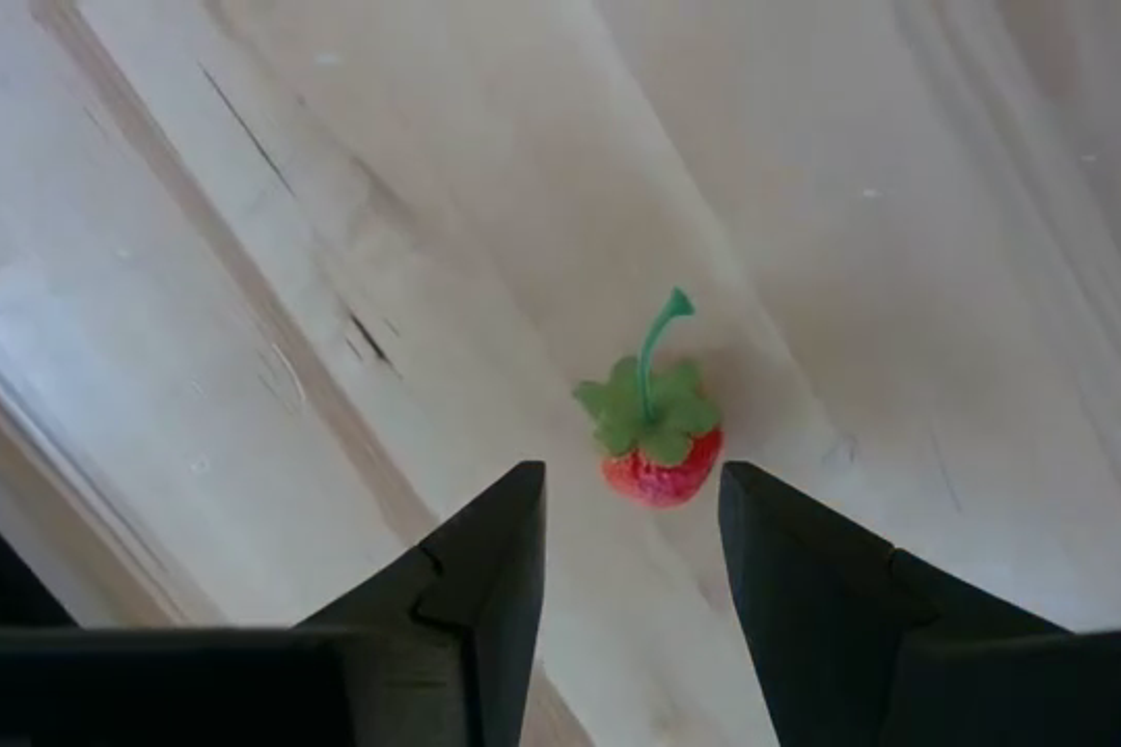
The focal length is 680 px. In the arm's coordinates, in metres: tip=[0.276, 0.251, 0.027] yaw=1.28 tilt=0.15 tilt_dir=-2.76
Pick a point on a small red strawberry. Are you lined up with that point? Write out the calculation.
Small red strawberry: at (657, 440)
Going straight down, the gripper lands at: (647, 447)
Gap right in the image ≈ 0.003 m
Gap up in the image ≈ 0.001 m
Image right, in the arm's axes = (cos(yaw), sin(yaw)) = (cos(1.28), sin(1.28)) = (0.287, 0.958)
Image up, in the arm's axes = (-sin(yaw), cos(yaw)) = (-0.958, 0.287)
Move = gap right * image right + gap up * image up = 0.003 * (0.287, 0.958) + 0.001 * (-0.958, 0.287) = (0.000, 0.003) m
Goal = tip + move = (0.276, 0.251) + (0.000, 0.003) = (0.276, 0.254) m
Distance to move = sqrt(0.000^2 + 0.003^2) = 0.003 m
Lined up (within 0.02 m)? 0.003 < 0.02, so yes
